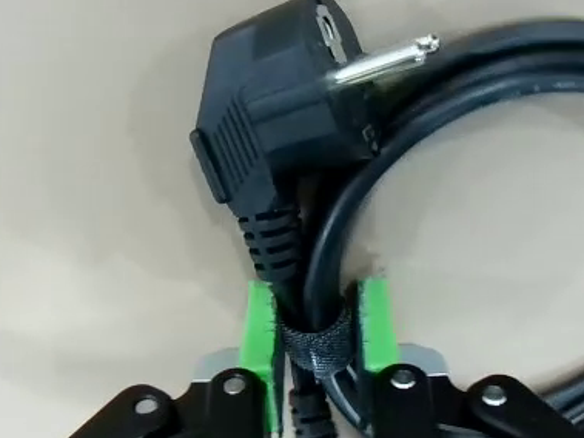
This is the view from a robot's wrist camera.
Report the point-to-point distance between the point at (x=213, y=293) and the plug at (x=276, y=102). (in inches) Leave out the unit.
2.7

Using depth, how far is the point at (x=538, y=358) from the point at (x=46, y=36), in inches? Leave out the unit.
6.9

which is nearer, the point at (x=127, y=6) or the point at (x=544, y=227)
point at (x=127, y=6)

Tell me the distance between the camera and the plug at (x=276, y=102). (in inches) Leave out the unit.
4.2

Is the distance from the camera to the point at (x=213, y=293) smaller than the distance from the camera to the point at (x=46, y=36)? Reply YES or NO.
NO

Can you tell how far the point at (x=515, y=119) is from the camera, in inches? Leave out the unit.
5.4

